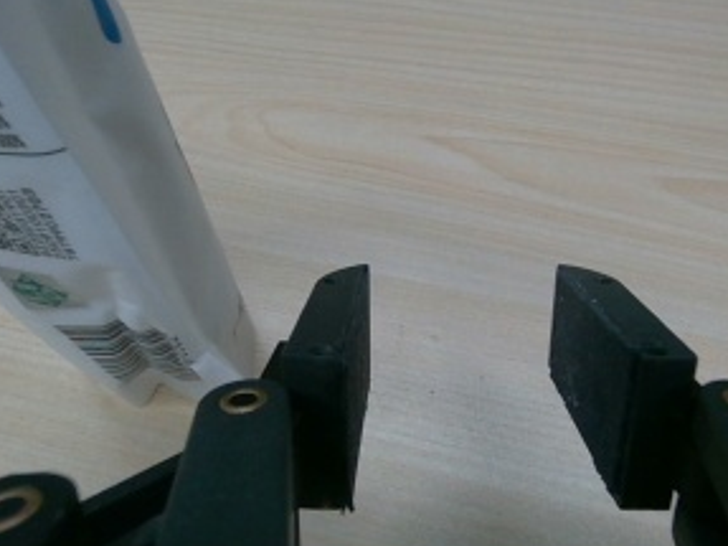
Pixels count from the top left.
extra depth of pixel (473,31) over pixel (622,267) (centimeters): 9.5
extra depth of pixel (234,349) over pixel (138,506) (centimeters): 6.9
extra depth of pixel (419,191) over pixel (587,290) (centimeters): 10.9
